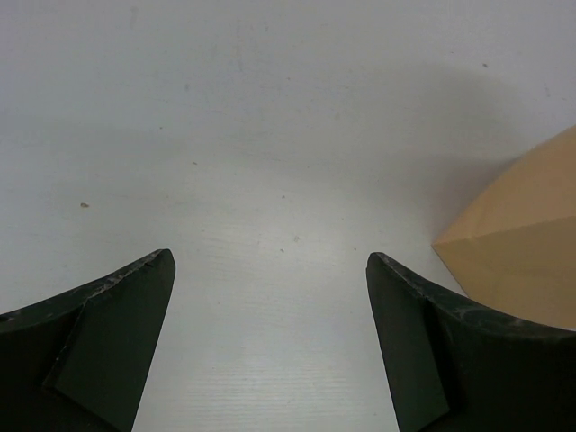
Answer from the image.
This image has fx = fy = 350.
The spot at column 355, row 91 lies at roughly 42 centimetres from the camera.
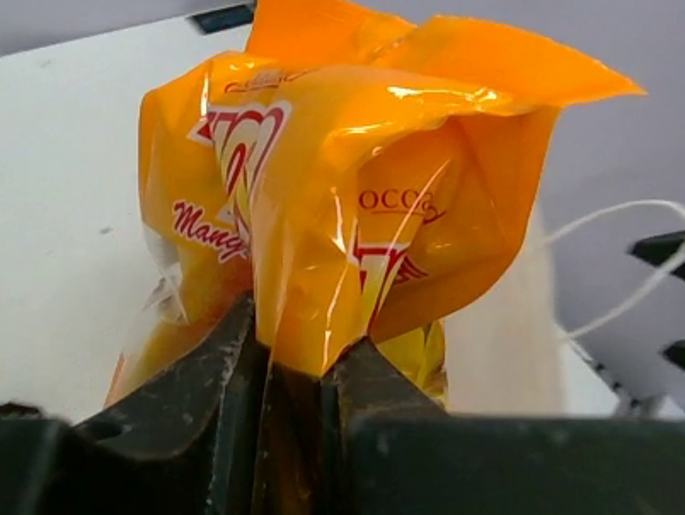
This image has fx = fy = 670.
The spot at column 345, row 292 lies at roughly 11 centimetres from the camera.
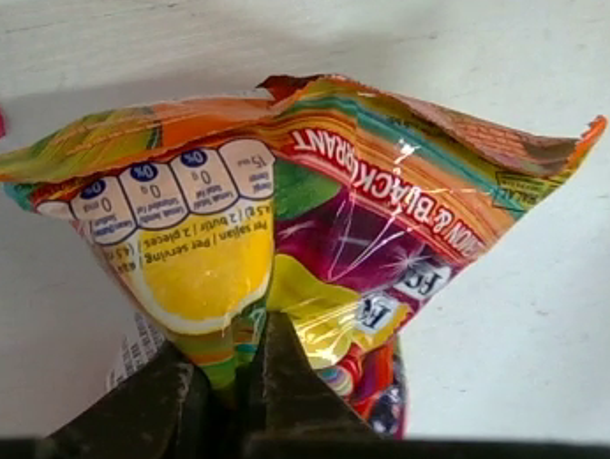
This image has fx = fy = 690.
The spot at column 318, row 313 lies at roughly 12 centimetres from the camera.
